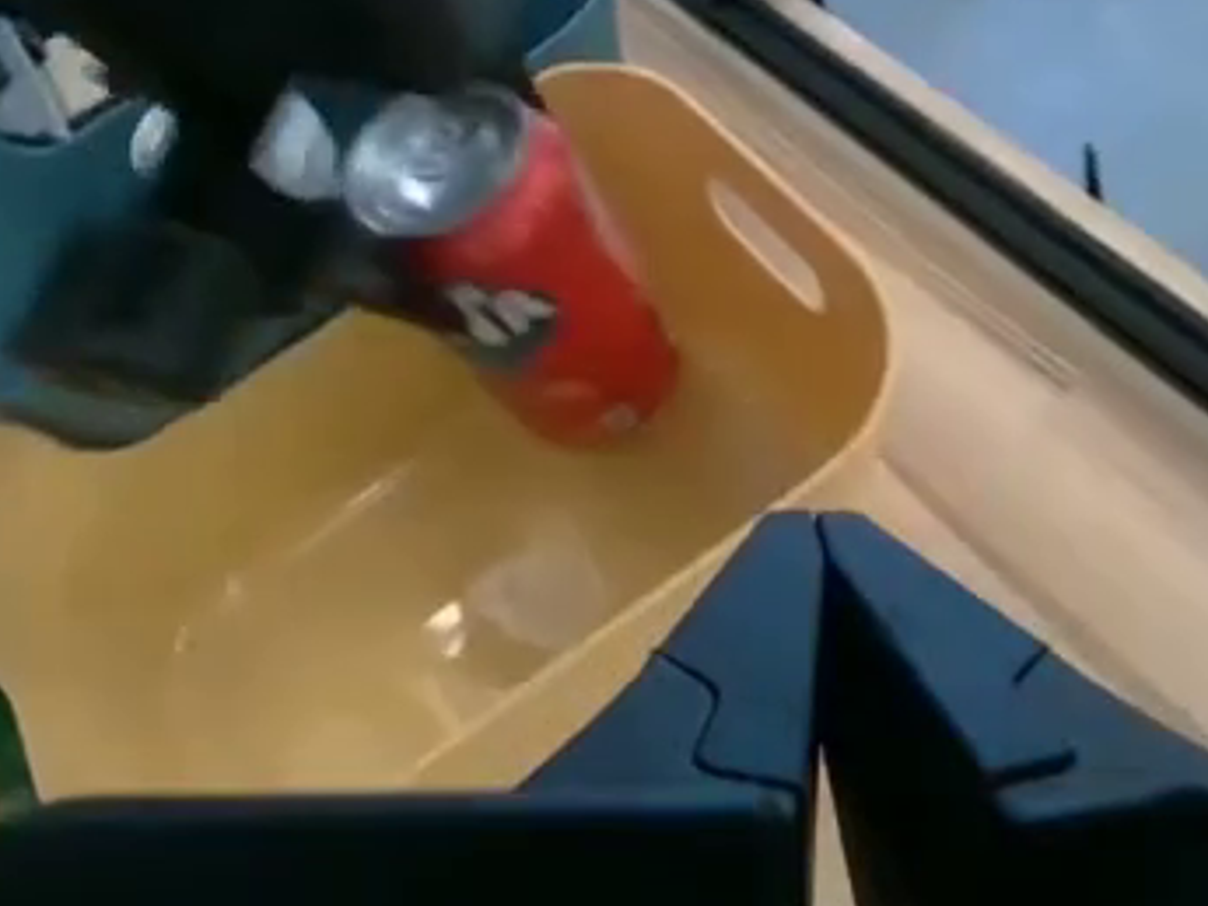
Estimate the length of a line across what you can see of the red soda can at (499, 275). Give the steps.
Real size: about 5.5 cm
Opposite edges: (445, 319), (598, 197)
Size in the image = sqrt((598 - 445)^2 + (319 - 197)^2) = 196 px
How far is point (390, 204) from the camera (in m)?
0.265
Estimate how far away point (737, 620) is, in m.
0.079
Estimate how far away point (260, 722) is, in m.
0.394
